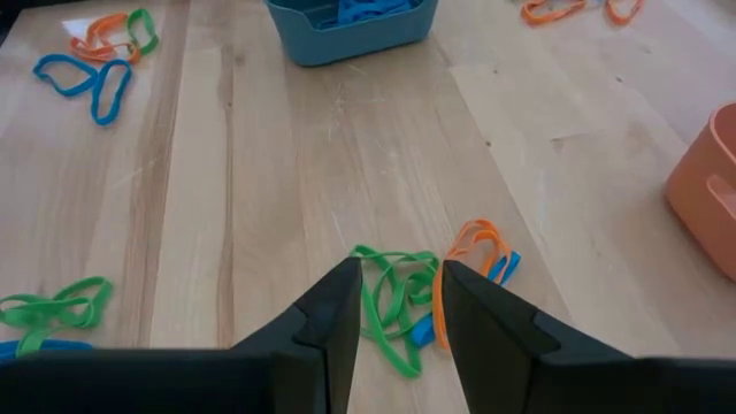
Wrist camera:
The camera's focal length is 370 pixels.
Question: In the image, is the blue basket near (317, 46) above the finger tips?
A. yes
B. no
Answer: A.

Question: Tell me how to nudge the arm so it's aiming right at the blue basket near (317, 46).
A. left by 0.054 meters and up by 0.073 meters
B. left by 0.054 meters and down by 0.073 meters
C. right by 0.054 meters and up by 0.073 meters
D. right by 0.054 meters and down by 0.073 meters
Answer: A.

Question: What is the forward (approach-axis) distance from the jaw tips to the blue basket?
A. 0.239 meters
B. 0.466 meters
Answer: A.

